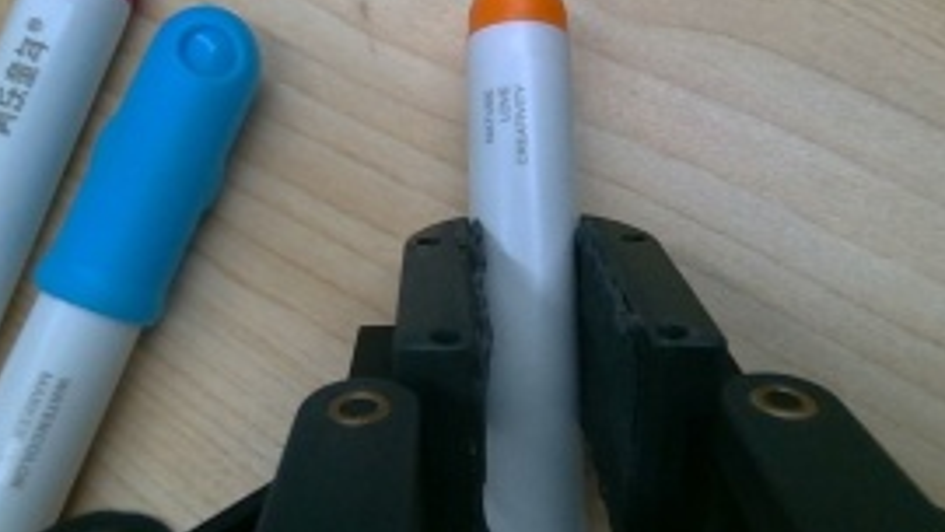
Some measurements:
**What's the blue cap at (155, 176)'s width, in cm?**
1.7 centimeters

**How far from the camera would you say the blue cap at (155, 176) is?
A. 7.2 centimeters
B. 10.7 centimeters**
B. 10.7 centimeters

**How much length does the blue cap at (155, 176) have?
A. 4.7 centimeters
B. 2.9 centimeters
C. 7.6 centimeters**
A. 4.7 centimeters

